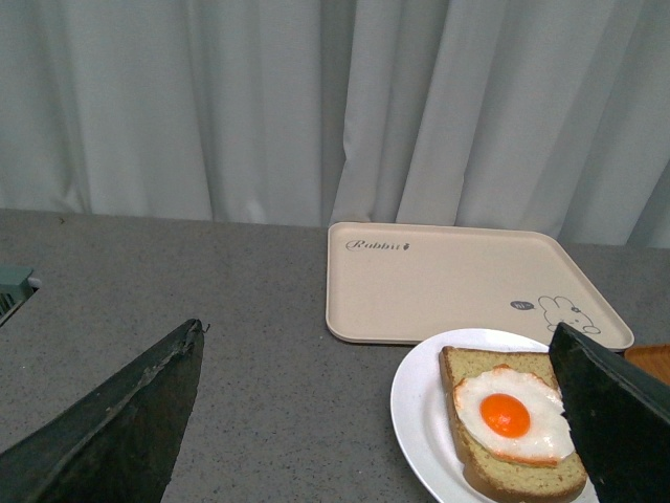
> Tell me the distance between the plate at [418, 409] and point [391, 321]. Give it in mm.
Roughly 144mm in a straight line.
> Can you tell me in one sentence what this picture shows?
A slice of bread topped with a fried egg sits on a white plate on a dark grey surface, near a cream board with a rabbit drawing.
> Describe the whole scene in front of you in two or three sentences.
I'm looking at a speckled dark grey surface with a pale grey curtain behind it. Toward the right are a cream board printed with a rabbit and a white plate holding bread and a fried egg, with part of a brown object at the right edge. A green object is partly visible at the left edge, and my two dark gripper fingers reach in from the sides.
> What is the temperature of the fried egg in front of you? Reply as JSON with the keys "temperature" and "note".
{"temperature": null, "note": "I can't tell how warm or cold the egg is from a photo."}
